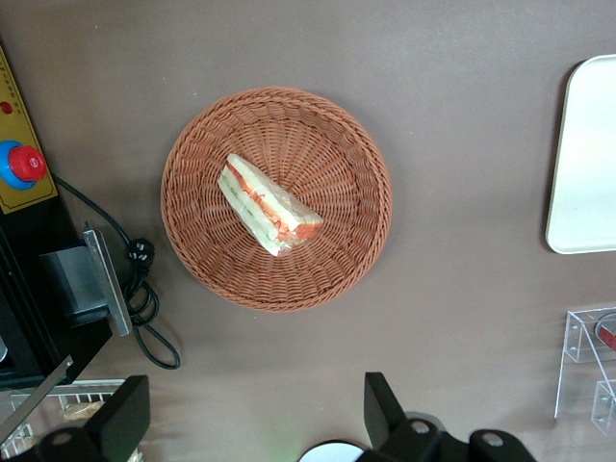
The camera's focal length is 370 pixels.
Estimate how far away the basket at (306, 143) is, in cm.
46.7
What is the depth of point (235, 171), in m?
0.469
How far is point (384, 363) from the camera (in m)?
0.620
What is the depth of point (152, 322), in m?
0.592
